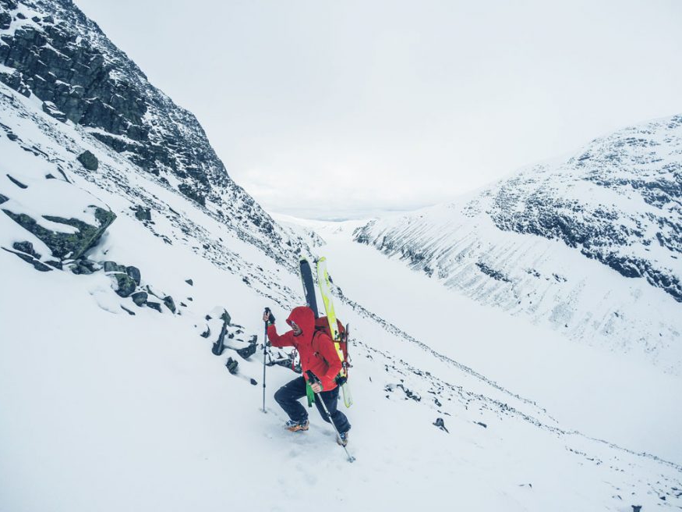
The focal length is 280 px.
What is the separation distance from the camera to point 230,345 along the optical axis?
7.73 meters

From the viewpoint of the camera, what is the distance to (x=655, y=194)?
6649 cm

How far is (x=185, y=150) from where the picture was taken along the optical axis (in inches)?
1971

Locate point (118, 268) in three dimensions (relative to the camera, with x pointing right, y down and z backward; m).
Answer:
(-5.70, 0.32, -7.26)

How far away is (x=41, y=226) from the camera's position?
6458mm

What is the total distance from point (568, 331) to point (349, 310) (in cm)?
4597

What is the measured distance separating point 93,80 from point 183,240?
45.2 metres

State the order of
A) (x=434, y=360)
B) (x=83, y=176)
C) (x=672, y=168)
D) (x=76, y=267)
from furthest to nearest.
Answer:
(x=672, y=168) > (x=434, y=360) > (x=83, y=176) > (x=76, y=267)

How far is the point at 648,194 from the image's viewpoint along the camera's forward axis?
67.0 meters

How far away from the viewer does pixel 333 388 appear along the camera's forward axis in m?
5.92

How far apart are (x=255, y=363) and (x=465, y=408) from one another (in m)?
10.5

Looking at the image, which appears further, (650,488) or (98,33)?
(98,33)

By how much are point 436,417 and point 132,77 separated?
75114mm

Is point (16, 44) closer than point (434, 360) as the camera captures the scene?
No

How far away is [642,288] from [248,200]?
7862 cm

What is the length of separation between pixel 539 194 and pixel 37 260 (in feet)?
313

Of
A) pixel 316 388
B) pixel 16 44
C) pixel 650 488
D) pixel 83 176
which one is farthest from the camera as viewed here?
pixel 16 44

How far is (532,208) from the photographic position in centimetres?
7429

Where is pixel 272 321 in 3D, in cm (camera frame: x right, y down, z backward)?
(-162, 154, -666)

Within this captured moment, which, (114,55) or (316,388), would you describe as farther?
(114,55)

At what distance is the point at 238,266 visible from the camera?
62.9 feet

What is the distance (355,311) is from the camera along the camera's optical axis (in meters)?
26.5

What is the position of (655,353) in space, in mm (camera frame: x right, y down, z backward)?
(48983, 15307, -44368)
